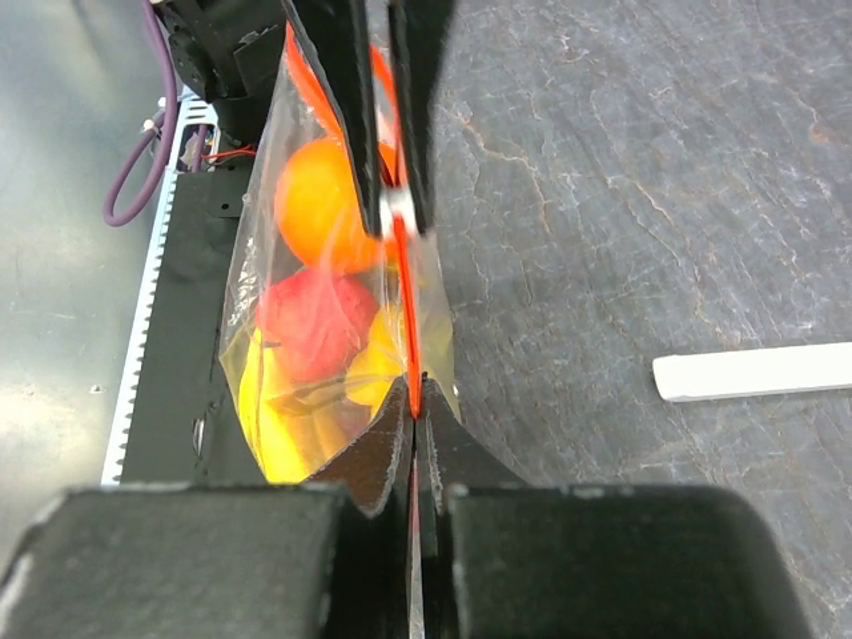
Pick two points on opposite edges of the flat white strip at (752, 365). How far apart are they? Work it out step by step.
True size: about 3.2 cm
Edge pixels: (751, 350), (754, 395)
Apparent size = sqrt((754 - 751)^2 + (395 - 350)^2) = 45 px
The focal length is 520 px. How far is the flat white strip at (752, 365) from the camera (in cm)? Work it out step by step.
Distance = focal length * true size / apparent size = 520 * 3.2 / 45 = 37.0 cm
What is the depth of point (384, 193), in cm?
14.5
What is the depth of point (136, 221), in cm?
44.0
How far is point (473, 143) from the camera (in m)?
0.467
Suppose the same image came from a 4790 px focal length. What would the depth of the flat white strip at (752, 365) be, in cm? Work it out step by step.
Distance = focal length * true size / apparent size = 4790 * 3.2 / 45 = 340.6 cm
